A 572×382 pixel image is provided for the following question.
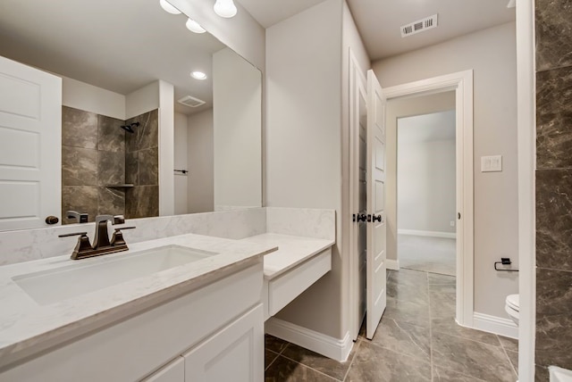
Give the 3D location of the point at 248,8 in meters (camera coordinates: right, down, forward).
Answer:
(-0.26, -1.24, 1.61)

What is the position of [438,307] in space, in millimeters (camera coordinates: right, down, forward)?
(1405, 1075, 2180)

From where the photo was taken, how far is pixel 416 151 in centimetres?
584

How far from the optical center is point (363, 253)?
2027mm

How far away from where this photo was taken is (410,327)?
187cm

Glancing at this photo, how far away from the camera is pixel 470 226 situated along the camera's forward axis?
1909 mm

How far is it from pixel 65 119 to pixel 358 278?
1939mm

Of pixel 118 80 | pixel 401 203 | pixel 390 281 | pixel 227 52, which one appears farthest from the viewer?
pixel 401 203

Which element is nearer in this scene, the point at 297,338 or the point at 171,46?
the point at 171,46

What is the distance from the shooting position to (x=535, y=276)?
0.82 m

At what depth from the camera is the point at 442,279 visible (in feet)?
9.34

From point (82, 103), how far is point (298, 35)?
4.51 feet

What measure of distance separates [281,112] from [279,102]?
0.08 metres

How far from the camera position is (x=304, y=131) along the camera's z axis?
1636mm

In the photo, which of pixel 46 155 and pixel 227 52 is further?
pixel 227 52

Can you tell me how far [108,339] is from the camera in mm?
490

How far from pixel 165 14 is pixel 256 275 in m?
1.33

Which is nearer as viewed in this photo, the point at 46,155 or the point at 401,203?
the point at 46,155

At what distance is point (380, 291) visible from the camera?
77.7 inches

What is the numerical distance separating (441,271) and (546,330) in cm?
264

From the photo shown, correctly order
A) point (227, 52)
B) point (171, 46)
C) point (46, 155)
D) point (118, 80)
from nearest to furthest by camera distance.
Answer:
point (46, 155), point (118, 80), point (171, 46), point (227, 52)

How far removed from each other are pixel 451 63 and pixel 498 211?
1.28 meters

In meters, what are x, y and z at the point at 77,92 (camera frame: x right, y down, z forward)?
(-0.80, -0.38, 0.91)
